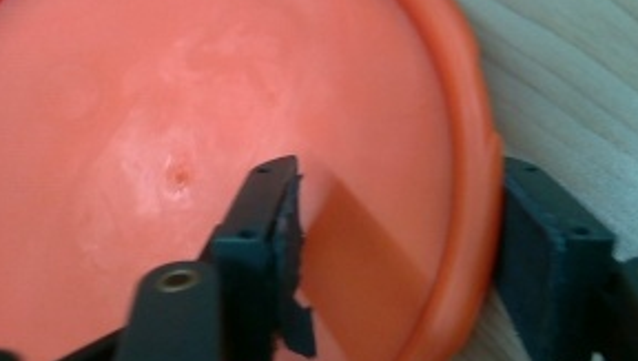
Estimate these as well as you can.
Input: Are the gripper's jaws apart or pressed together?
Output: Apart, with a rim between them
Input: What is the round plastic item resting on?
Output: A pale, wood-grained surface
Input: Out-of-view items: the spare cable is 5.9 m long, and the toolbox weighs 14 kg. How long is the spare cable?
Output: The spare cable is 5.9 m long.
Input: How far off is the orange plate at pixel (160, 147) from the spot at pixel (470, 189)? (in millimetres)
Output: Approx. 65 mm.
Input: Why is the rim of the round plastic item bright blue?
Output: It isn't blue; it's orange.
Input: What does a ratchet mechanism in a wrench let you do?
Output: It lets you keep turning a fastener in one direction without lifting the wrench off to reposition it.
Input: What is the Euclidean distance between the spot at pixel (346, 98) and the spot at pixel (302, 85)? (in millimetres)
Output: Approx. 10 mm.
